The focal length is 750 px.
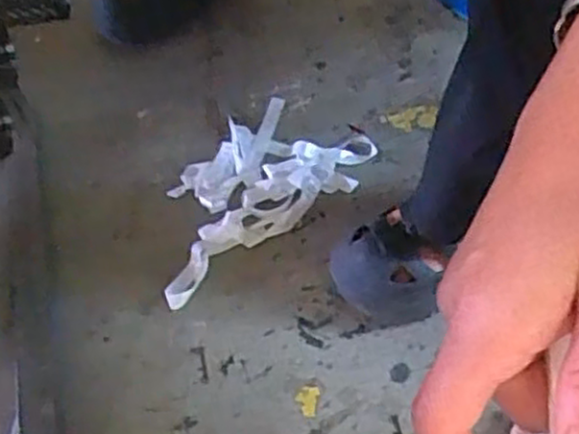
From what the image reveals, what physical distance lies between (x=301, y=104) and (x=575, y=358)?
736 millimetres

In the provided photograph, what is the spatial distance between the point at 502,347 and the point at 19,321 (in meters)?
0.654

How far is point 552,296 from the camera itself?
21.6cm

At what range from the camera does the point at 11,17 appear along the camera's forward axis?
27.0 cm

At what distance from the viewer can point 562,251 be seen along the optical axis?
0.214 meters

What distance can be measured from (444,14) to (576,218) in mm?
824

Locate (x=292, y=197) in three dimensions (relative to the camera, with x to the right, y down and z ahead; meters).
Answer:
(0.003, -0.022, 0.843)

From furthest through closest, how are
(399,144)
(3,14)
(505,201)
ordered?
(399,144), (3,14), (505,201)

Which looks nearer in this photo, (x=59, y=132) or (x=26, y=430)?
(x=26, y=430)

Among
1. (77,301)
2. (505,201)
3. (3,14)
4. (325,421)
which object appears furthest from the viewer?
(77,301)

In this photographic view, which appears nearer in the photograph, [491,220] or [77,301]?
[491,220]

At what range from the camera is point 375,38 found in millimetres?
965

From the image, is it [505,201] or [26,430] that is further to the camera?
[26,430]

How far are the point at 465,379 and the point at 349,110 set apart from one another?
70.4 cm

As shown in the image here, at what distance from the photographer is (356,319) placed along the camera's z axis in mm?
772

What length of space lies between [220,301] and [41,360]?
0.187m

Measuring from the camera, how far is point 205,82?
0.954m

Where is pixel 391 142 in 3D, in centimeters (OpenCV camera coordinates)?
(12.0, -8.8, 87.8)

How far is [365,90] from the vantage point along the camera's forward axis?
3.028 ft

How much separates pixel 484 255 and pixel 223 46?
78.7cm

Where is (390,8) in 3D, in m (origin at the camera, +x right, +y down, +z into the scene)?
(0.134, -0.277, 0.991)

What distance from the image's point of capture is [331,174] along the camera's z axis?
0.853 meters

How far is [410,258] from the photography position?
2.341ft
